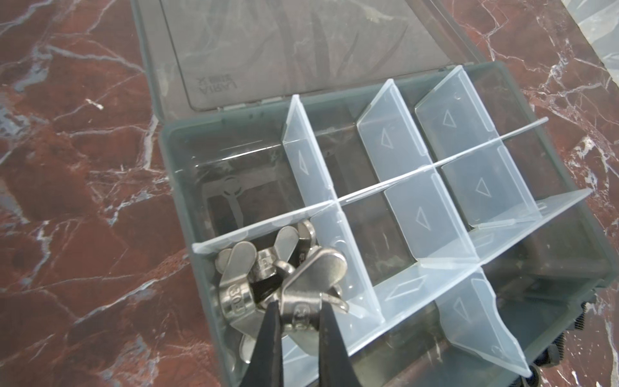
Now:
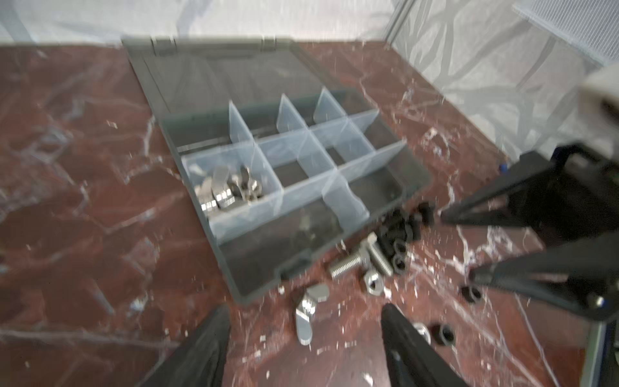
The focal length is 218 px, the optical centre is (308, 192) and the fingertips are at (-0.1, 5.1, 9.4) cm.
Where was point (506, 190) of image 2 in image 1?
out of view
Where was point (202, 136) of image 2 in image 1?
[238, 139]
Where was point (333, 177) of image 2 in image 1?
[465, 271]
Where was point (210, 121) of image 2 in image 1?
[254, 121]
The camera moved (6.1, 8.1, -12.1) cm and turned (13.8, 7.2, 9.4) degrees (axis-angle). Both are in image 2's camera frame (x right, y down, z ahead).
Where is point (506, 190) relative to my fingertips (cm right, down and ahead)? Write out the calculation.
In image 1: out of view, so can't triangulate
Depth by eye ≈ 16.6 cm
Right of the camera = (x − centre x) × depth ÷ focal length = (506 − 308) × 16.6 ÷ 218 = 15.1 cm
Down from the camera = (y − centre y) × depth ÷ focal length = (190 − 192) × 16.6 ÷ 218 = -0.2 cm
Offset = (right, down, depth) − fingertips = (15.1, -0.2, 16.6) − (-0.1, 5.1, 9.4) = (15.2, -5.3, 7.2) cm
Between the fingers? no
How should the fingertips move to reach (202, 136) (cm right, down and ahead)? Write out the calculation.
In image 1: (238, 139)
Lens distortion: small
Corrected for the turn = (238, 139) rotated by (-13.8, -7.2, -9.4) degrees = (205, 206)
Disparity in y = 206 − 136 = 70 px
Pixels from centre = 206 − 192 = 14 px
Depth = (focal length × move down − pixels from centre × move ahead) ÷ disparity = (218 × 8.1 − 14 × (-12.1)) ÷ 70 = (1765.8 − (-169.4)) ÷ 70 = 1935.2 ÷ 70 = 27.6 cm
Right of the camera ≈ -13.5 cm
Down from the camera ≈ -6.7 cm
Offset = (right, down, depth) − fingertips = (-13.5, -6.7, 27.6) − (-0.1, 5.1, 9.4) = (-13.4, -11.8, 18.2) cm
Between the fingers? no
